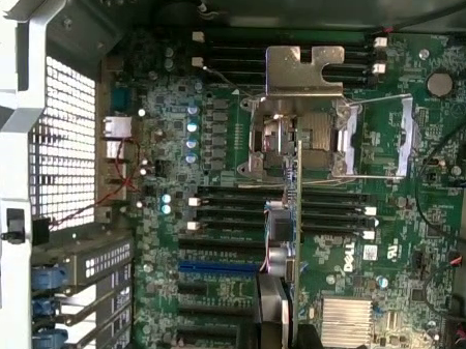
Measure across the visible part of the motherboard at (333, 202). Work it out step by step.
Physical size ≈ 28.8 cm
Opposite edges: (127, 197), (461, 206)
Apparent size = √((461 - 127)² + (206 - 197)²) = 334 px
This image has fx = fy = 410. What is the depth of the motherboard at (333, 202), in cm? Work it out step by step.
Depth = focal length × physical size / apparent size = 410 × 28.8 / 334 = 35.4 cm
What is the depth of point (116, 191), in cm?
34.5
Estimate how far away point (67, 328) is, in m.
0.27
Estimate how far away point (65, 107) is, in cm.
27.3
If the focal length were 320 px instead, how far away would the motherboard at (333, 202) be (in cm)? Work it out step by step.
Depth = focal length × physical size / apparent size = 320 × 28.8 / 334 = 27.6 cm
